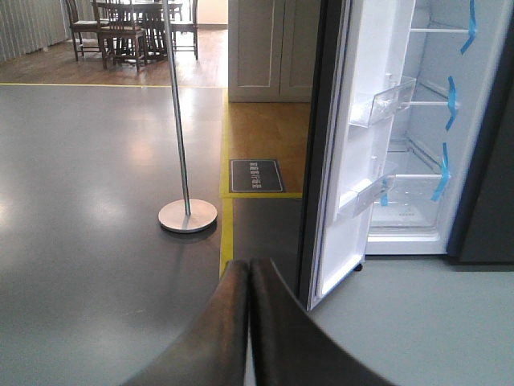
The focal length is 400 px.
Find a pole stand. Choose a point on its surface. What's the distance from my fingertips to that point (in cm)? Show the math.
Where the fingertips would meet: pixel (248, 274), depth ≈ 12.0 cm
Pole stand: pixel (173, 219), depth ≈ 181.2 cm
Forward = object depth − fingertip depth = 181.2 − 12.0 = 169.2 cm
Right of the fingertips ≈ -33.5 cm
Down from the fingertips ≈ 17.0 cm
Distance = √(forward² + right² + down²) = √(169.2² + (-33.5)² + 17.0²) = 173.3 cm
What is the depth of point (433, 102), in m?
1.557
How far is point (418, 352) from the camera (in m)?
1.198
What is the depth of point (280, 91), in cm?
382.5
